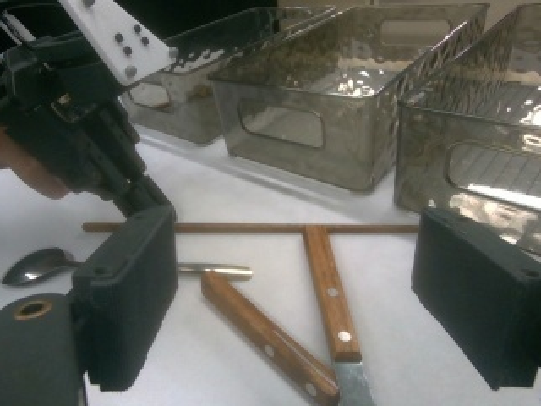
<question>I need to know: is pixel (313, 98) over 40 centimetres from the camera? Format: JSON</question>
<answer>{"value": false}</answer>
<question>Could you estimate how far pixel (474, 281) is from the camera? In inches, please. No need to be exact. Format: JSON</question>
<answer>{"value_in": 3}</answer>
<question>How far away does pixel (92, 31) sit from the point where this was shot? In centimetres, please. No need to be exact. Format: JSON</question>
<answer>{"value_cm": 18}</answer>
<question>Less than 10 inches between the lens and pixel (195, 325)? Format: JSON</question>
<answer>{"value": true}</answer>
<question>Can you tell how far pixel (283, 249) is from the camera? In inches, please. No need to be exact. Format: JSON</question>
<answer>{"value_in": 10}</answer>
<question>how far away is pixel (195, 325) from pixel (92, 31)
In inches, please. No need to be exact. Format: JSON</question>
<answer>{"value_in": 6}</answer>
